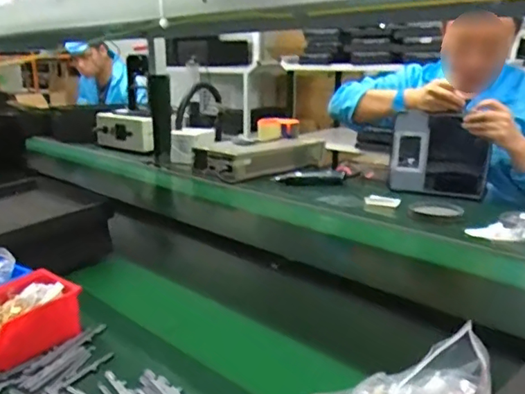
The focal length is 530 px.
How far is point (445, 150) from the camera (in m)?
1.359
